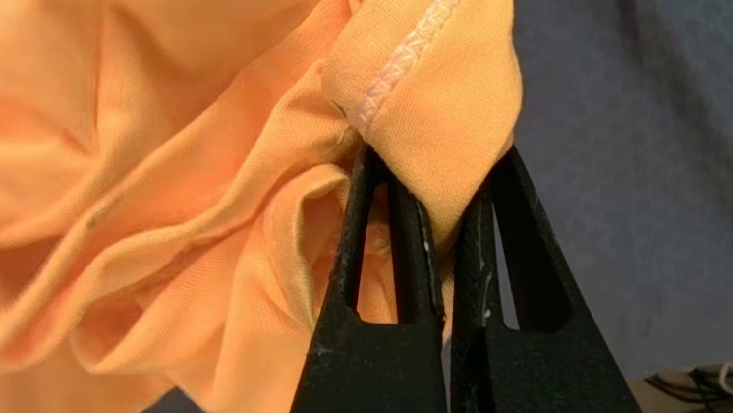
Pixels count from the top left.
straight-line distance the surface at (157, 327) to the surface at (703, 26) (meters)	0.17
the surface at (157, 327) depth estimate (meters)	0.14
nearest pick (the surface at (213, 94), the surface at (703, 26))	surface at (213, 94)
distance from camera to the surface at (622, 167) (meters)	0.19
